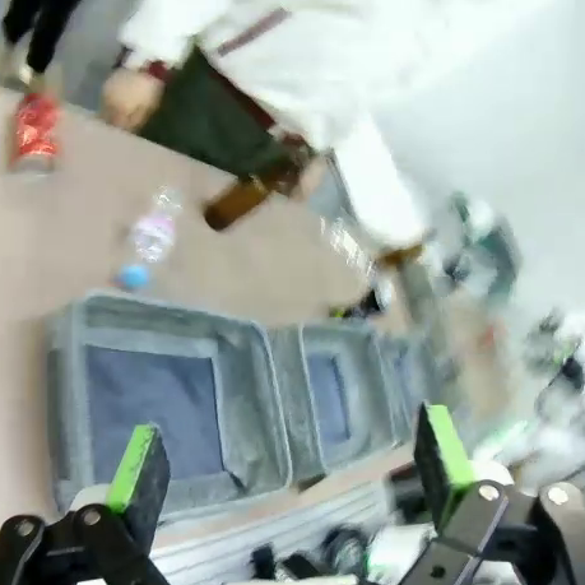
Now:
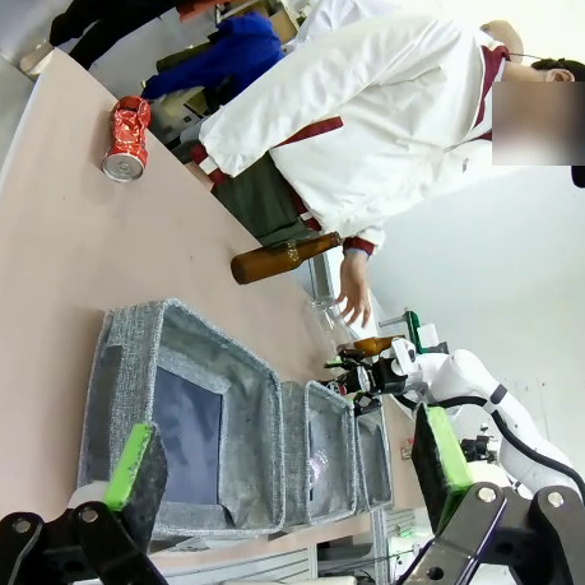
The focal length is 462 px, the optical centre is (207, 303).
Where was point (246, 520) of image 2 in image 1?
[255, 483]
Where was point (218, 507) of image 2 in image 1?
[224, 475]
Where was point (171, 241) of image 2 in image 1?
[123, 216]
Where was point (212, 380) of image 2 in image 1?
[194, 345]
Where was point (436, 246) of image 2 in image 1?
[467, 127]
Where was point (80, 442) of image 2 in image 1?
[49, 446]
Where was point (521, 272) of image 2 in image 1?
[560, 135]
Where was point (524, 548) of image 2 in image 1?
on the gripper
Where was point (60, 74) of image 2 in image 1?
out of view
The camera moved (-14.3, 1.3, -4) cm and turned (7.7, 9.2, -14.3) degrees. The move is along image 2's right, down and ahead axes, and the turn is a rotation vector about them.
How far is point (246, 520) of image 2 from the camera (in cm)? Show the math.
Match in image 1: (255, 483)
Lens distortion: too large to triangulate
Depth by eye ≈ 56.6 cm
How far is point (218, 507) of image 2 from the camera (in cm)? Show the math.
Match in image 1: (224, 475)
Lens distortion: too large to triangulate
Depth by eye ≈ 56.5 cm
